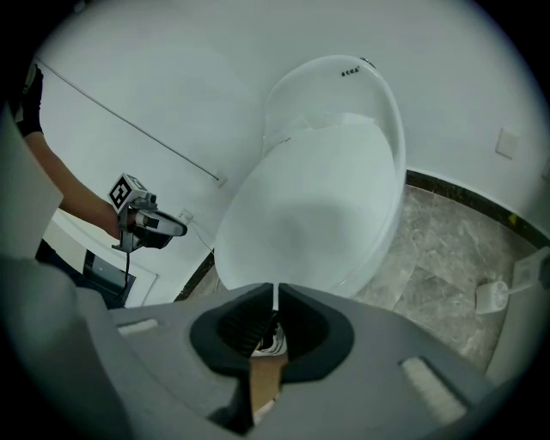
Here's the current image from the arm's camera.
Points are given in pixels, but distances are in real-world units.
Give an estimate of the distance between point (226,120) and point (220,142). Tell me briefly.
I'd say 15.3 cm.
Give an estimate of the distance between point (371,169) and point (210,161). Tell me briefly.
I'd say 87.7 cm.
Give an estimate of the distance between point (176,198) and point (197,161). Tell me briefly.
I'd say 27.6 cm.
